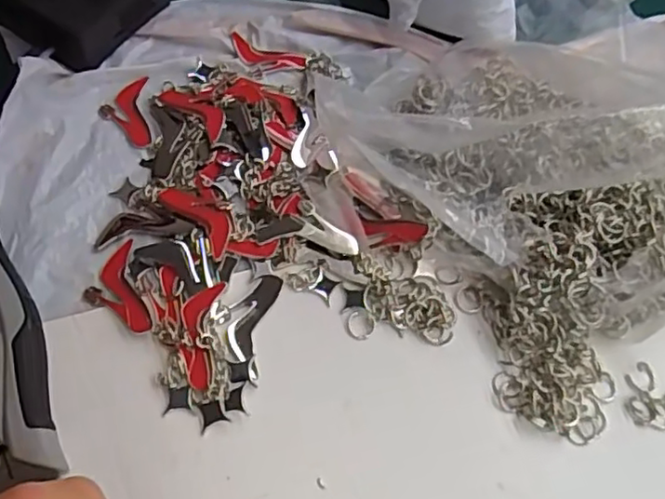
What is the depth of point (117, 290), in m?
0.29
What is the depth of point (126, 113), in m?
0.34
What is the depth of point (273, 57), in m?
0.36
